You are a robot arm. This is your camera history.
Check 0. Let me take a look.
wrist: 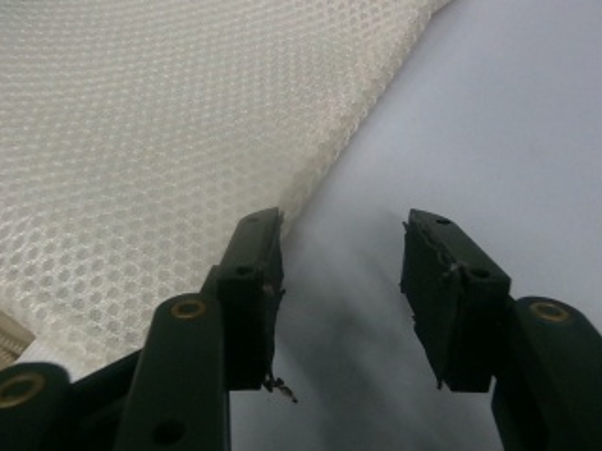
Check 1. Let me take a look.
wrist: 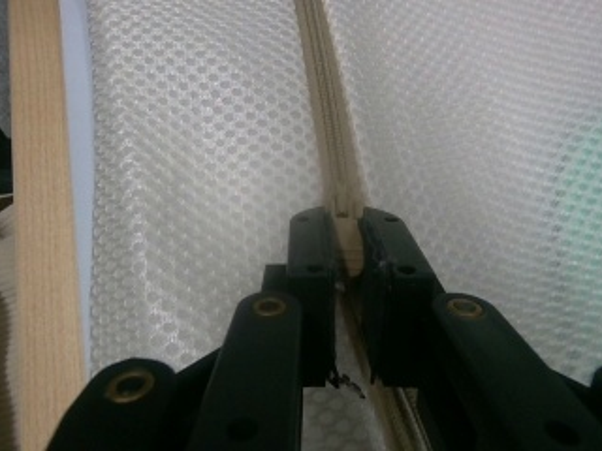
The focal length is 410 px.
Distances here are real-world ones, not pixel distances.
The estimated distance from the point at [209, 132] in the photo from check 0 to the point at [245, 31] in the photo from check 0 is 2.1 inches.
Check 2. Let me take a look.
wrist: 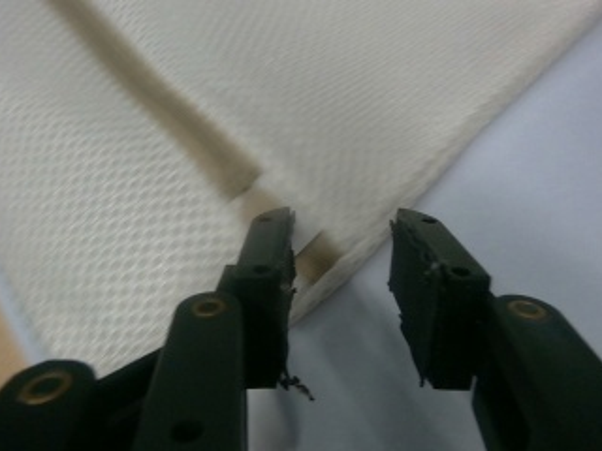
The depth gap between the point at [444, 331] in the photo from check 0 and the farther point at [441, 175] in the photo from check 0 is 2.4 inches.
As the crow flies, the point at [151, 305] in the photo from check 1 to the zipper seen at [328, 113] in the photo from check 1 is 2.9 inches.
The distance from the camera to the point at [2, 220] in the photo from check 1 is 7.6 inches.
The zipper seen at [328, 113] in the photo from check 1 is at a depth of 4.8 inches.
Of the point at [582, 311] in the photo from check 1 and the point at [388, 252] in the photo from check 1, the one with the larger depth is the point at [582, 311] in the photo from check 1.
